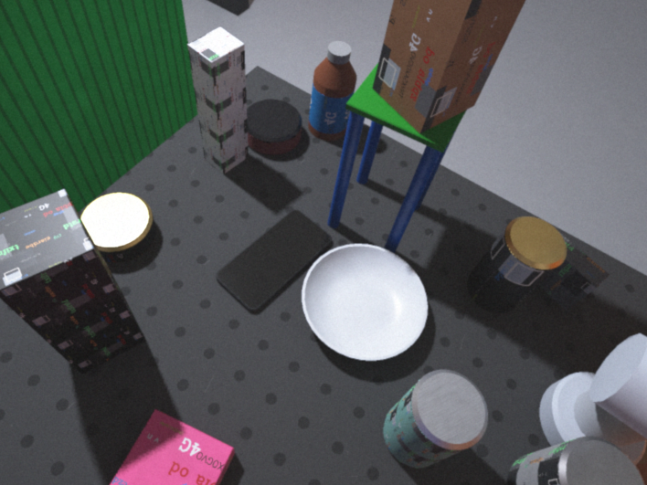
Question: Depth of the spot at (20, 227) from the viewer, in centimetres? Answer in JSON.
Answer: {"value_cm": 36.9}

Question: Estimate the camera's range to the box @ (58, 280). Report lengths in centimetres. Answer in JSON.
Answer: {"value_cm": 37.0}

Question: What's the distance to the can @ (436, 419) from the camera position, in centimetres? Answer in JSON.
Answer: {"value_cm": 40.6}

